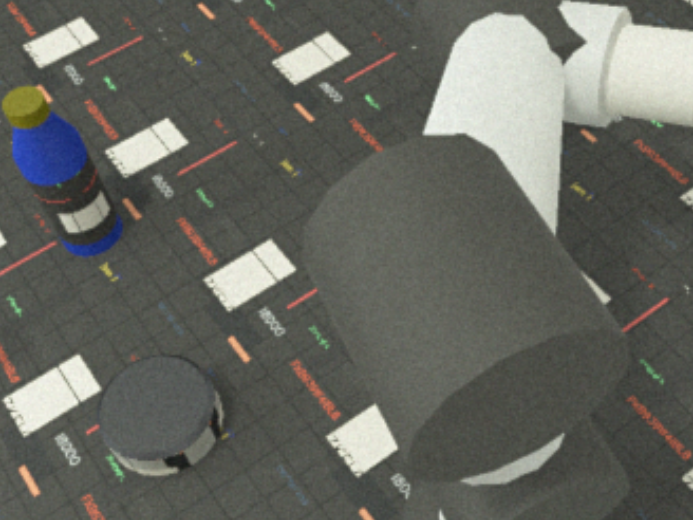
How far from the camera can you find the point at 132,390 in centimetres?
68.8

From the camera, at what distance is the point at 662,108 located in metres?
0.564

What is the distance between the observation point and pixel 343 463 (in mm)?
674

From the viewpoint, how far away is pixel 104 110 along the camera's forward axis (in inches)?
35.78

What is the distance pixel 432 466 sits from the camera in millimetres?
351

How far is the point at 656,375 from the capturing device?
69.0 centimetres

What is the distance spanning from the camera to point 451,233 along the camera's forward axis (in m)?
0.340
